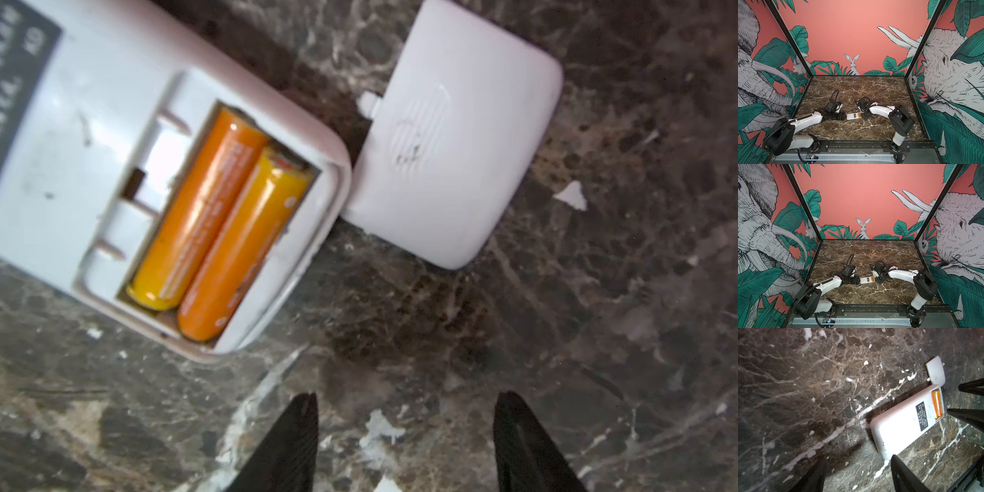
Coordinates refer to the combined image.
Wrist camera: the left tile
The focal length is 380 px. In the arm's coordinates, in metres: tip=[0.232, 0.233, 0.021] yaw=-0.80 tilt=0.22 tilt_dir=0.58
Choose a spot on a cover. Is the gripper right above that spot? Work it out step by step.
Cover: pixel (453, 133)
Going straight down, the gripper lands at: (397, 384)
Gap right in the picture ~ 0.012 m
Gap up in the picture ~ 0.065 m
Picture right, in the arm's axes = (cos(yaw), sin(yaw)) = (cos(-0.80), sin(-0.80)) = (0.697, -0.717)
Picture up, in the arm's axes = (-sin(yaw), cos(yaw)) = (0.717, 0.697)
Move = gap right * picture right + gap up * picture up = 0.012 * (0.697, -0.717) + 0.065 * (0.717, 0.697) = (0.055, 0.037) m
New position = tip + move = (0.232, 0.233) + (0.055, 0.037) = (0.287, 0.270) m
Distance to move = sqrt(0.055**2 + 0.037**2) = 0.066 m
Lined up (within 0.02 m)? 0.066 >= 0.02, so no
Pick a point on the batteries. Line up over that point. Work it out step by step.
Batteries: pixel (217, 222)
Going straight down, the gripper lands at: (397, 384)
Gap right in the picture ~ -0.035 m
Gap up in the picture ~ 0.050 m
Picture right, in the arm's axes = (cos(yaw), sin(yaw)) = (cos(-0.80), sin(-0.80)) = (0.697, -0.717)
Picture up, in the arm's axes = (-sin(yaw), cos(yaw)) = (0.717, 0.697)
Move = gap right * picture right + gap up * picture up = -0.035 * (0.697, -0.717) + 0.050 * (0.717, 0.697) = (0.011, 0.060) m
New position = tip + move = (0.232, 0.233) + (0.011, 0.060) = (0.243, 0.293) m
Distance to move = sqrt(0.011**2 + 0.060**2) = 0.061 m
Lined up to begin with (within 0.02 m)? 0.061 >= 0.02, so no
